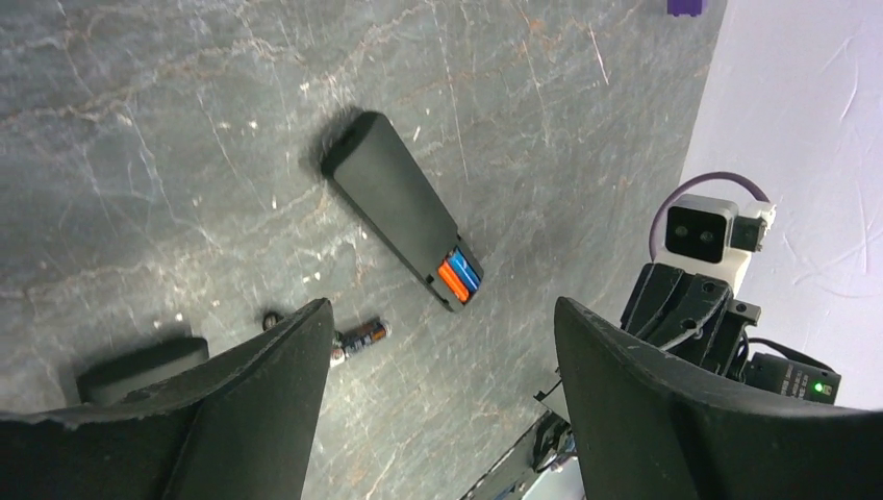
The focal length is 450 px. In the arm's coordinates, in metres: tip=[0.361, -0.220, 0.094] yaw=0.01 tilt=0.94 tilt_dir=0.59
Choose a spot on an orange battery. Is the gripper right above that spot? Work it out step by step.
Orange battery: at (449, 276)
Where the gripper would land: (302, 242)
Offset right in the picture ≈ 0.089 m
Offset up in the picture ≈ -0.049 m
Picture right, in the arm's axes = (cos(yaw), sin(yaw)) = (cos(0.01), sin(0.01)) = (1.000, 0.010)
Picture up, in the arm's axes = (-sin(yaw), cos(yaw)) = (-0.010, 1.000)
Move = offset right × picture right + offset up × picture up = 0.089 × (1.000, 0.010) + (-0.049) × (-0.010, 1.000) = (0.089, -0.048) m
New position = tip + move = (0.361, -0.220) + (0.089, -0.048) = (0.450, -0.268) m
Length of the move = √(0.089² + (-0.048)²) = 0.101 m
Lined up (within 0.02 m)? 0.101 ≥ 0.02, so no
